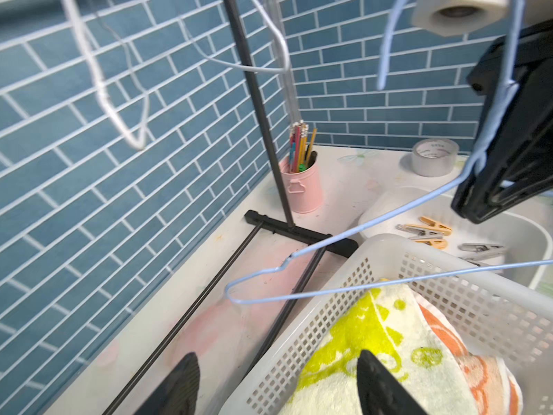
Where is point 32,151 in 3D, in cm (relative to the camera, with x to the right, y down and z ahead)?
(-38.6, -8.3, 37.5)

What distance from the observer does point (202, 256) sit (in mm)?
583

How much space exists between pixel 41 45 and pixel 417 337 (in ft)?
2.172

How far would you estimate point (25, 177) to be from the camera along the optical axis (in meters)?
0.372

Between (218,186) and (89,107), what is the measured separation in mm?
320

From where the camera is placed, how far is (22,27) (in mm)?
354

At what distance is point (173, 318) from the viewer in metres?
0.477

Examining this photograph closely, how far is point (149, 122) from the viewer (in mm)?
508

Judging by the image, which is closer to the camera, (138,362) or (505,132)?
(505,132)

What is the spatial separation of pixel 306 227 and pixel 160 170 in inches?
14.16

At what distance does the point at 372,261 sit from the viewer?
13.68 inches

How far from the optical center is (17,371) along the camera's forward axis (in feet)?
1.284

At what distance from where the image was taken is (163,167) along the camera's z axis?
1.785 ft

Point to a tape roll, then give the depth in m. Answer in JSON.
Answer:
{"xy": [434, 157], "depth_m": 0.540}

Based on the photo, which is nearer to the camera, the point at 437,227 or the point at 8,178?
the point at 8,178

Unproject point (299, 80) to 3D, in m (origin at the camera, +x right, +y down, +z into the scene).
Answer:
(0.074, -0.388, 0.794)

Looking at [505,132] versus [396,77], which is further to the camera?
[396,77]

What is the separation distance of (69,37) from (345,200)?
592 millimetres
